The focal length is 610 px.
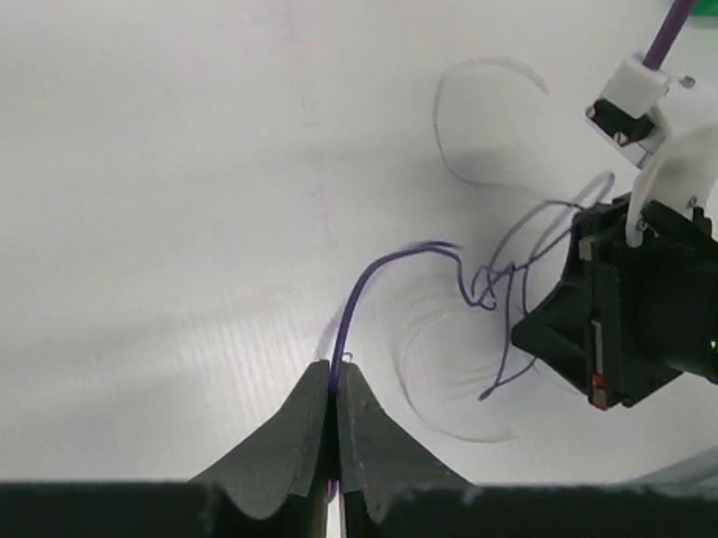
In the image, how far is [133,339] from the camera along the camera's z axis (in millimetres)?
311

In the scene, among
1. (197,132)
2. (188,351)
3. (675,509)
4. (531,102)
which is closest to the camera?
(675,509)

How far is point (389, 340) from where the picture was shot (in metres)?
0.360

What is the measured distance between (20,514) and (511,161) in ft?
1.337

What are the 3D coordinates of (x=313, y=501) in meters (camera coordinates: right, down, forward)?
(-0.005, 0.028, 0.070)

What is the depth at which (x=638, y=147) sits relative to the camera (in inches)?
10.48

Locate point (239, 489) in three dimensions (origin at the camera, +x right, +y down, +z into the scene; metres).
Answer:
(-0.015, 0.027, 0.072)

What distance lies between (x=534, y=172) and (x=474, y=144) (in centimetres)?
4.8

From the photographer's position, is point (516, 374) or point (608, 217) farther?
point (516, 374)

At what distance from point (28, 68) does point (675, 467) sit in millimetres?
473

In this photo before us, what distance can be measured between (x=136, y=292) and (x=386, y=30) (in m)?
0.227

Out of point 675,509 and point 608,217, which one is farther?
point 608,217

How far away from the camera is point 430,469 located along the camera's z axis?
8.2 centimetres

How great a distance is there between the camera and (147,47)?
0.341 meters

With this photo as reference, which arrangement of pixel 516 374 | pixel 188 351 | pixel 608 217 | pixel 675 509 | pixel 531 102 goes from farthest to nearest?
1. pixel 531 102
2. pixel 516 374
3. pixel 188 351
4. pixel 608 217
5. pixel 675 509

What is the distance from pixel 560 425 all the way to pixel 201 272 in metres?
0.246

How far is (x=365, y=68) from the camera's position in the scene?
0.386 m

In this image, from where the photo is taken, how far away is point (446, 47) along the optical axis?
41.0 cm

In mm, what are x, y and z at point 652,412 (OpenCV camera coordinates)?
(202, 99, 418)

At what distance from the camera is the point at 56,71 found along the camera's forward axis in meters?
0.322

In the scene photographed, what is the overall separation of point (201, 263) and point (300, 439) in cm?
25.0

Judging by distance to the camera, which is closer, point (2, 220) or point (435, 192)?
point (2, 220)

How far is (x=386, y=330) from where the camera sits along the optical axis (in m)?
0.360
